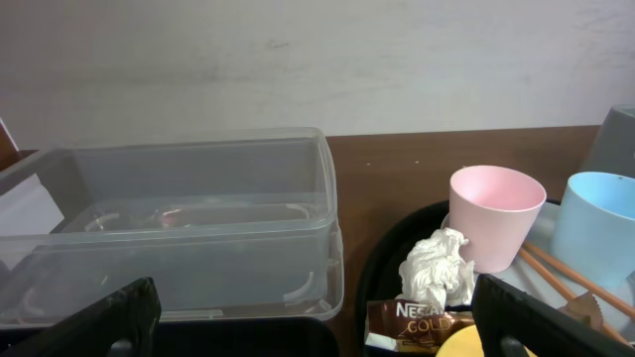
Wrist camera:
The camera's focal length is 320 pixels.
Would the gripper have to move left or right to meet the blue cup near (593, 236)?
Right
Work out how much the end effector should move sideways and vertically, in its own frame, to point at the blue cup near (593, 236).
235 millimeters right, 91 millimeters down
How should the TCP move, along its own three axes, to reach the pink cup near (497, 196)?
180 millimeters right, 85 millimeters down, 210 millimeters forward
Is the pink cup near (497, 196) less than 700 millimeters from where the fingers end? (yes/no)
Yes
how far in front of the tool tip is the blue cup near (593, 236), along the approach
Around 152 millimeters
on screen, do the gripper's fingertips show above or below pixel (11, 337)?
Above
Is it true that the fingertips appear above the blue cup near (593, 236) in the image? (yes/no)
No
